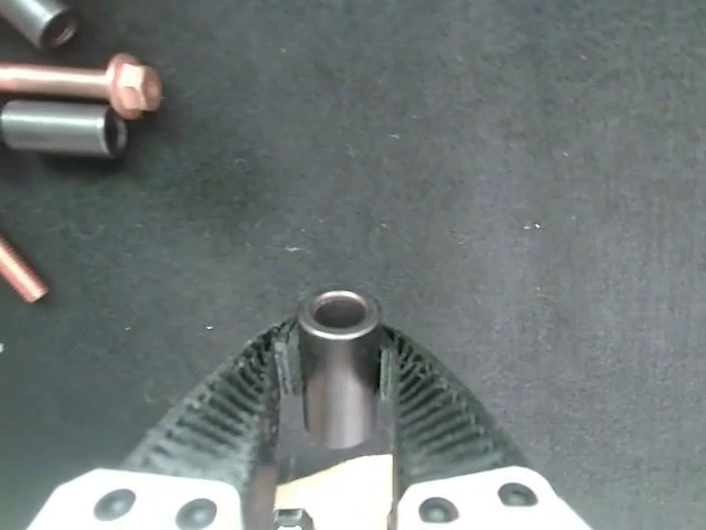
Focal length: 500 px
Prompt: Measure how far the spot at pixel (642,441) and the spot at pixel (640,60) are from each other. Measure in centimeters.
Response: approx. 15.1 centimeters

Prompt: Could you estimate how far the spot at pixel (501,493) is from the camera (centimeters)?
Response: approx. 7.8 centimeters

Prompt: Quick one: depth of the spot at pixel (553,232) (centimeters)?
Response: approx. 18.8 centimeters

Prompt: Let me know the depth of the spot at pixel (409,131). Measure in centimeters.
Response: approx. 18.0 centimeters

